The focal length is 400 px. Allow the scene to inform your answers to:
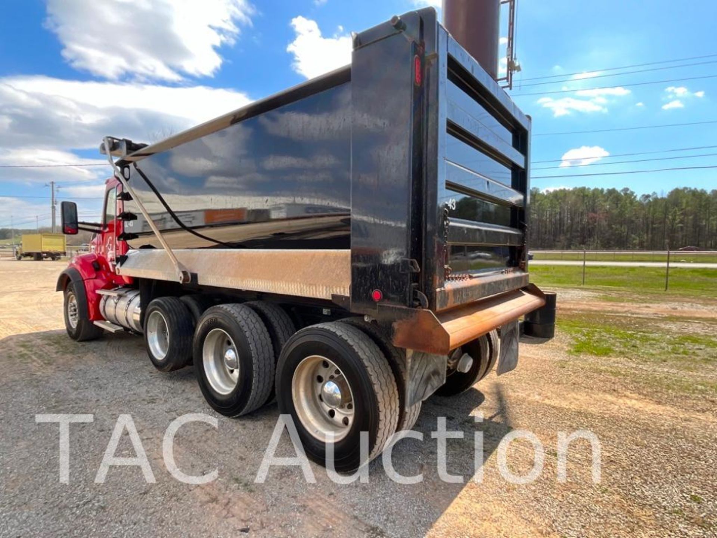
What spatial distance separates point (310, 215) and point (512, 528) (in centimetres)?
245

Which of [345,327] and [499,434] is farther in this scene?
[499,434]

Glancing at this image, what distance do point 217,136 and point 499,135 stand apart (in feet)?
9.00

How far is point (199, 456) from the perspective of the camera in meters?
2.99

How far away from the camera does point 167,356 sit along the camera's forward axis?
4.54 meters

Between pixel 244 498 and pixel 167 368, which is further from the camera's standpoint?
pixel 167 368

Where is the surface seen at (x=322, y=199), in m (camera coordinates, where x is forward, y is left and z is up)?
(3.02, 0.27, 0.53)

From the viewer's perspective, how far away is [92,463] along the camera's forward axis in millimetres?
2893

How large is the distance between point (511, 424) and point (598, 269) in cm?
2227

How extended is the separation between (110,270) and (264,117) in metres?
4.72

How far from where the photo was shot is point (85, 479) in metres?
2.71

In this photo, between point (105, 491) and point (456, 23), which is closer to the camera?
point (105, 491)

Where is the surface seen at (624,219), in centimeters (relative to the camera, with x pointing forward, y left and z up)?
(7381, -4966, 930)

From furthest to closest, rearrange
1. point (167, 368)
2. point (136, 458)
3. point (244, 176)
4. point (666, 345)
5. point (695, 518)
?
point (666, 345) → point (167, 368) → point (244, 176) → point (136, 458) → point (695, 518)

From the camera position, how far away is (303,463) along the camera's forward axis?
293 cm

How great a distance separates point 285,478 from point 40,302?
471 inches

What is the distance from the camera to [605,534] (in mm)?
2205

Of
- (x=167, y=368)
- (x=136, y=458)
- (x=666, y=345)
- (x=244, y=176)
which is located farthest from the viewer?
(x=666, y=345)

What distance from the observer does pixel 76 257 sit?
7008 mm

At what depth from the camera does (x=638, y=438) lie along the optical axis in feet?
10.7

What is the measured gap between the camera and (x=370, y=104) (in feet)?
8.30

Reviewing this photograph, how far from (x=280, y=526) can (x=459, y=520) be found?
3.42 ft

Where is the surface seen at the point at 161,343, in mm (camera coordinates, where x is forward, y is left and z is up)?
(4883, 2427, -924)
